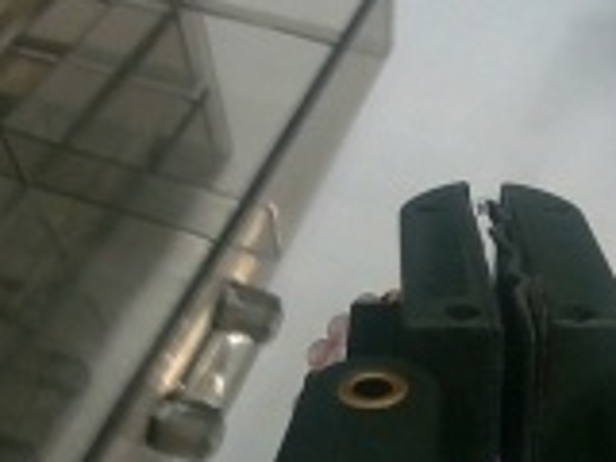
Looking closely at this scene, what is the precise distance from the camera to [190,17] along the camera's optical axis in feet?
0.84

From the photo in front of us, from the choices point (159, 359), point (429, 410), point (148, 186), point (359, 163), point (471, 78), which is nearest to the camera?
point (429, 410)

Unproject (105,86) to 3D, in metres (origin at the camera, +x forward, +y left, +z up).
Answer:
(0.227, 0.052, 0.038)

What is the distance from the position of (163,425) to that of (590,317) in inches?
3.56

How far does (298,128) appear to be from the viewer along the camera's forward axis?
0.17m

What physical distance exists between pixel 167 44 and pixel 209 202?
0.208 feet

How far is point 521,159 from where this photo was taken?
296 millimetres

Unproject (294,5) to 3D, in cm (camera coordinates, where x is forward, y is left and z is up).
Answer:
(22.4, 0.3, 6.0)

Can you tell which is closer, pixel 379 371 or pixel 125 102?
pixel 379 371

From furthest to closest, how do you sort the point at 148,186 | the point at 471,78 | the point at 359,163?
the point at 471,78 → the point at 359,163 → the point at 148,186

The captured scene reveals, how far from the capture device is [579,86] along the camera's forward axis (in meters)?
0.32

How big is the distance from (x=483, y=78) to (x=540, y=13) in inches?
1.95

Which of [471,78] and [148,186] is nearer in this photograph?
[148,186]

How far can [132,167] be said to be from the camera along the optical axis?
0.25 metres

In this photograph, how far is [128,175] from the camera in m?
0.25

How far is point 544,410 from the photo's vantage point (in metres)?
0.08

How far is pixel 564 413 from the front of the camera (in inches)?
3.01

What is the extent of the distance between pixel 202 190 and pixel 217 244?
14.0 cm

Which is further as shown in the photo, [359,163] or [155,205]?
[359,163]

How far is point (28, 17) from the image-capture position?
19.5 cm

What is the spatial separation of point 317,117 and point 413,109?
0.14m

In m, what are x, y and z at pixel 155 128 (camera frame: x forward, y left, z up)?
(0.254, 0.044, 0.030)

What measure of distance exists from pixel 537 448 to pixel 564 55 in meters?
0.28
